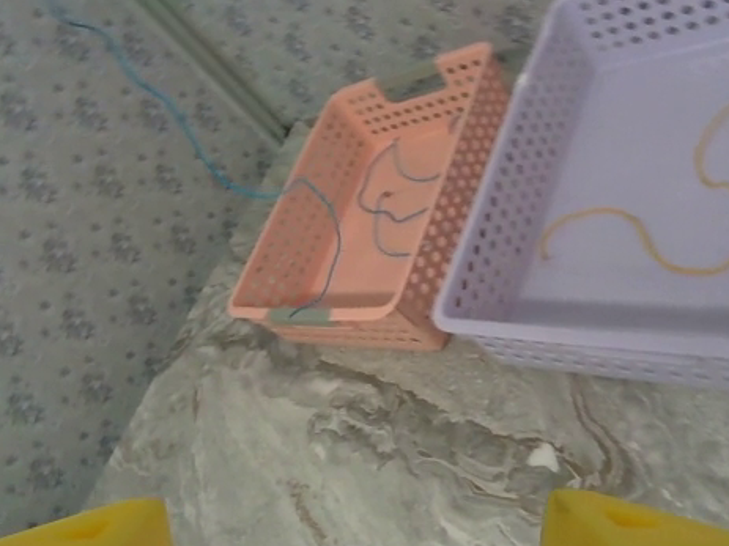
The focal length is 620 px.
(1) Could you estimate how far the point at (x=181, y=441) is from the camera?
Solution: 652 mm from the camera.
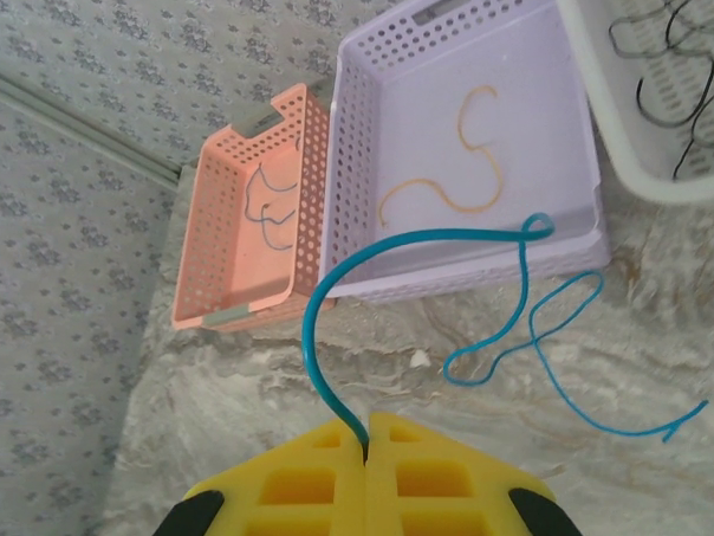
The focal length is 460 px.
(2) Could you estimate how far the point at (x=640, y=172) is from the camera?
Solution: 281 mm from the camera.
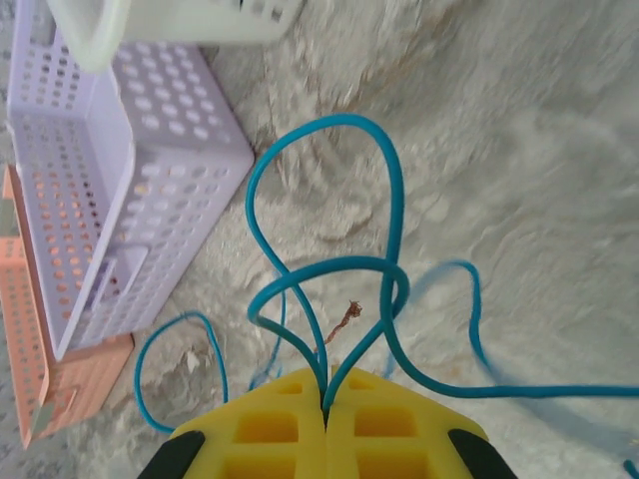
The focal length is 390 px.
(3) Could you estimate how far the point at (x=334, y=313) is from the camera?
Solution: 212 mm from the camera.
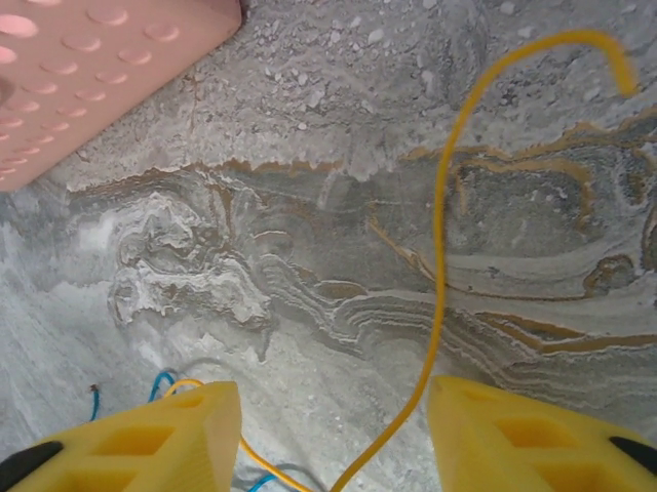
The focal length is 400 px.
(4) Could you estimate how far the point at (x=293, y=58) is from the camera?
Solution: 118 mm from the camera.
